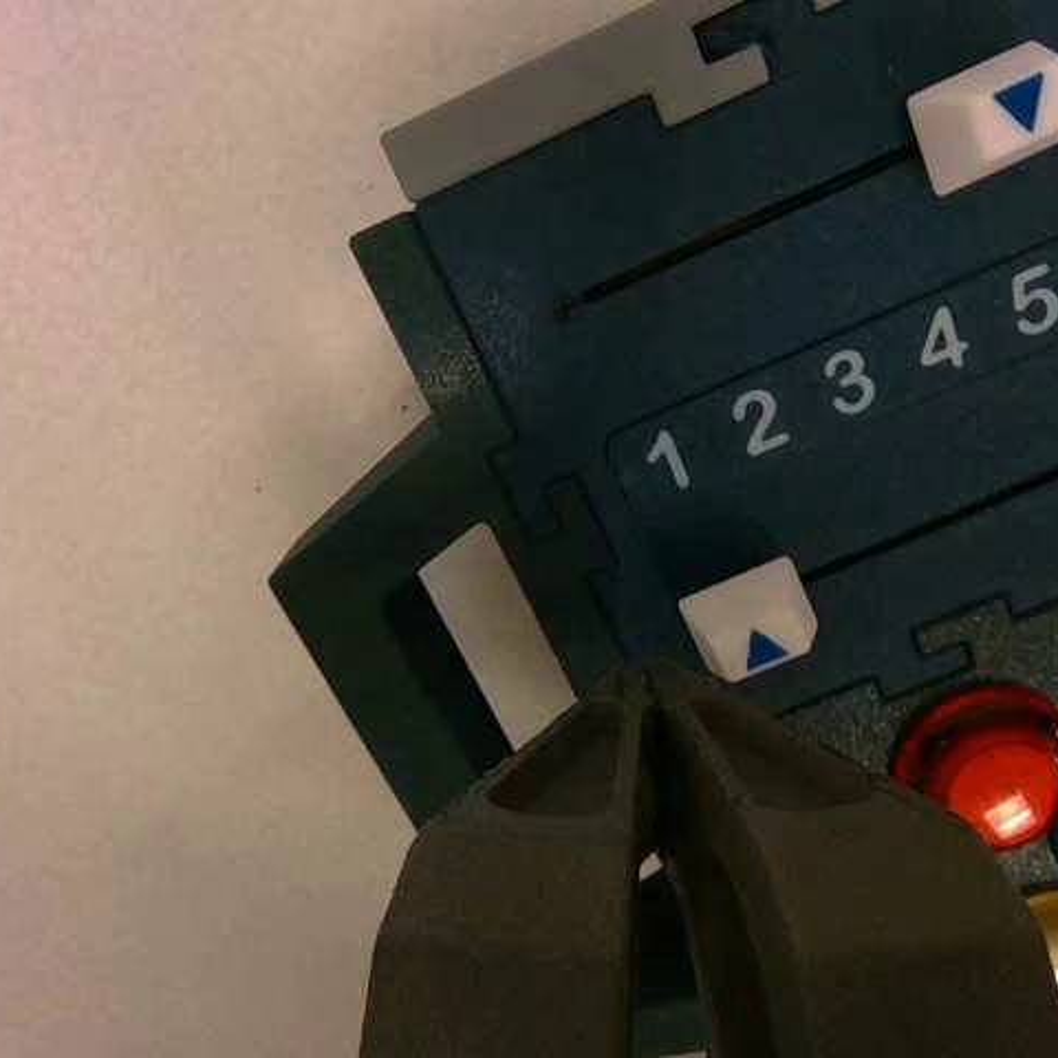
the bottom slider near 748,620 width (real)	1.9 centimeters
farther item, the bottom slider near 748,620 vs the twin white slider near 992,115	The bottom slider
